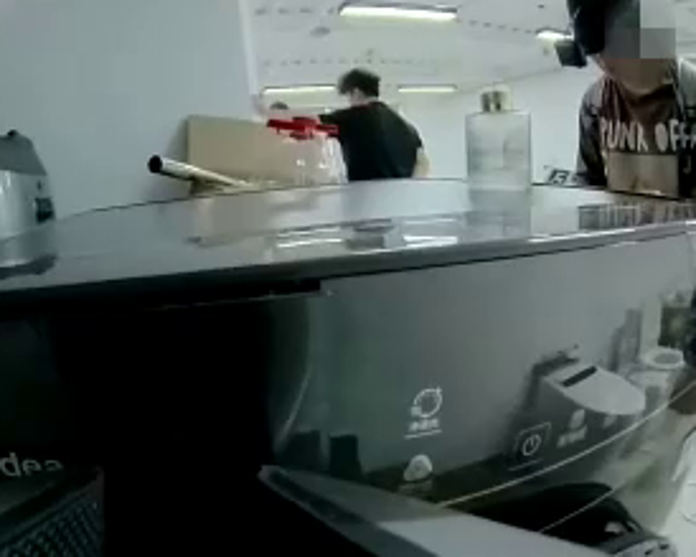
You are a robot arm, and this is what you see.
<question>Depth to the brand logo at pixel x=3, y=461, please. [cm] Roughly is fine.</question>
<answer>Around 7 cm</answer>
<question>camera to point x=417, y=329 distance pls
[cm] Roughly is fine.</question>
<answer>Around 11 cm</answer>
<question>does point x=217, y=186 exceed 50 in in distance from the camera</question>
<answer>No</answer>
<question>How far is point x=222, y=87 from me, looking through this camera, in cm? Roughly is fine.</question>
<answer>Around 139 cm</answer>
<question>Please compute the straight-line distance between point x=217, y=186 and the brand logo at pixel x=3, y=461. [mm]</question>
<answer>Around 848 mm</answer>
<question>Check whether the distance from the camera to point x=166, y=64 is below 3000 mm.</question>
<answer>Yes</answer>
